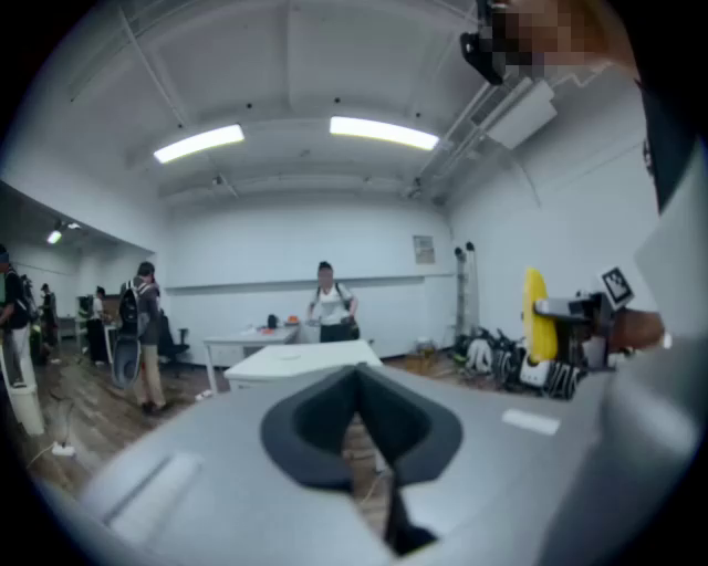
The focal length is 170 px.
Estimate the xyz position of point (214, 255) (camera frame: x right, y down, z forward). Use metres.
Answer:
(-2.396, -0.467, 2.335)

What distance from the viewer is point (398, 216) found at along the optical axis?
2.940 meters

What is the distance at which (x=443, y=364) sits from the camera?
2395 millimetres

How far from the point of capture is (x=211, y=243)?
2340mm

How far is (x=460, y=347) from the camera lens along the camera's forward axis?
2.401 metres

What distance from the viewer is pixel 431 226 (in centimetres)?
305.3

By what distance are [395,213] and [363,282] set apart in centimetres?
142.5

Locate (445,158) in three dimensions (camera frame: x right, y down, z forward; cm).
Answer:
(141.0, -195.1, 206.2)

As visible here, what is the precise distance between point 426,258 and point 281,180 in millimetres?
2886

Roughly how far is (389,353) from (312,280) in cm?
186.6

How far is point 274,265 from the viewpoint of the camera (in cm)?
250.9

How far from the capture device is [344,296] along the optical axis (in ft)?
6.504

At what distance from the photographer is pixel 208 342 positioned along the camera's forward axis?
1.465m

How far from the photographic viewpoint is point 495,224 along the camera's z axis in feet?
6.656

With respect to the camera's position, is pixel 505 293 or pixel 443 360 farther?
pixel 443 360

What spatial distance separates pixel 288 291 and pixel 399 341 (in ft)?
6.998

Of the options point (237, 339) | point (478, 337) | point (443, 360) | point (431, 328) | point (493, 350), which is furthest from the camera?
point (431, 328)

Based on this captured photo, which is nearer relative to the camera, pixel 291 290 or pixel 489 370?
pixel 489 370

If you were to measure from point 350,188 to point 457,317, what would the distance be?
3.168 meters

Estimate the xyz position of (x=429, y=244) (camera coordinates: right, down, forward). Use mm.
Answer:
(1437, -739, 3007)

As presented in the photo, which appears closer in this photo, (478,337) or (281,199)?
(478,337)

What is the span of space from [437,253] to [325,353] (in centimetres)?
284.6

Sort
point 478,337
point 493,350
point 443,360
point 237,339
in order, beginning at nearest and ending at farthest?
point 237,339 → point 493,350 → point 478,337 → point 443,360
